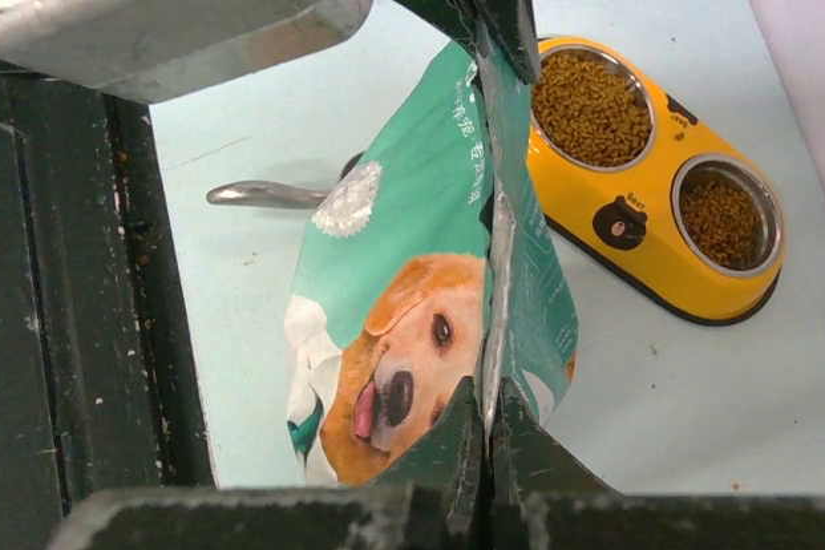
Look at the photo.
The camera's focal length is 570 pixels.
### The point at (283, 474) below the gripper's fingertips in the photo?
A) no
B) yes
B

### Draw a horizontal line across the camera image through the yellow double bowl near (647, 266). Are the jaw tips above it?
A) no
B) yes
A

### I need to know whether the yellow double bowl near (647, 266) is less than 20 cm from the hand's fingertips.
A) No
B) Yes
A

